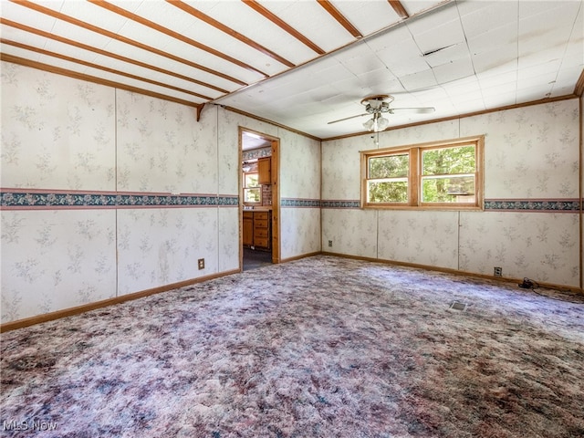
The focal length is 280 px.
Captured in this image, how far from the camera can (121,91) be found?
10.3ft

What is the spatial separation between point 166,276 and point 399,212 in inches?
156

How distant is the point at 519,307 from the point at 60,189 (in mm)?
4887

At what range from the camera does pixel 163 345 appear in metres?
2.16

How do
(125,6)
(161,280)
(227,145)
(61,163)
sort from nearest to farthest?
(125,6) → (61,163) → (161,280) → (227,145)

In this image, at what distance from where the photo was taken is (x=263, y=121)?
4.74m

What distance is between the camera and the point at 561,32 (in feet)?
7.31

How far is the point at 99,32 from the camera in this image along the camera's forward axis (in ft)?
7.03

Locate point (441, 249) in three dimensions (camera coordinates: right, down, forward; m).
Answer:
(2.48, 0.51, 4.60)

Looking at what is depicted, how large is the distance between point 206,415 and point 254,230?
543 centimetres

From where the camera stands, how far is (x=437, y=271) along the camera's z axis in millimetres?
4586

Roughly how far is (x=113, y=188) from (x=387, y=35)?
3.12 metres

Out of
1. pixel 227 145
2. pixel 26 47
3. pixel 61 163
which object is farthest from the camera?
pixel 227 145

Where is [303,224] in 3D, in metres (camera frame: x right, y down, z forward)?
(0.23, 0.10, 5.67)

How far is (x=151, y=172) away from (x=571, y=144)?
534cm

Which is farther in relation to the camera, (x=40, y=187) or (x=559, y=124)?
(x=559, y=124)

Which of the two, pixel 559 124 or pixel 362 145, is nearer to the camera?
pixel 559 124

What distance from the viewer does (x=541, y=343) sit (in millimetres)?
2189

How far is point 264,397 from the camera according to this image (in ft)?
5.17

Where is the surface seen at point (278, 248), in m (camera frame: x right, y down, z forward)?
(-0.24, 0.55, 5.12)

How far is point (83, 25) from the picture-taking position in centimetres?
205

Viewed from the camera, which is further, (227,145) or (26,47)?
(227,145)

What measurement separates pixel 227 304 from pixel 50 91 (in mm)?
2738
